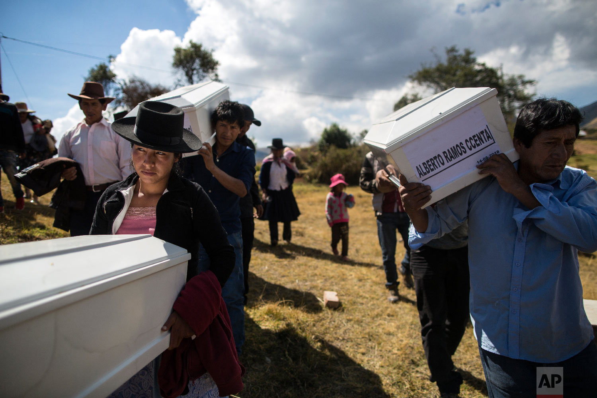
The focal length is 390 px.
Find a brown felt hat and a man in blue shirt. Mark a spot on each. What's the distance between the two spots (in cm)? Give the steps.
Brown felt hat: at (92, 92), depth ≈ 274.2 cm
Man in blue shirt: at (226, 196), depth ≈ 228.0 cm
Offset across the image ≈ 124.8 cm
Depth offset = 274.2 - 228.0 = 46.2 cm
Total distance = √(offset across the image² + depth offset²) = √(124.8² + 46.2²) = 133.1 cm
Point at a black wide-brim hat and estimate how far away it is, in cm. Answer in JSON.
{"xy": [158, 128], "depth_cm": 151.5}
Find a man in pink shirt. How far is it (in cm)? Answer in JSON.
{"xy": [94, 153], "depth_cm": 261.1}
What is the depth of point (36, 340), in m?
0.936
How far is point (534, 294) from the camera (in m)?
1.461
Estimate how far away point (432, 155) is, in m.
1.579
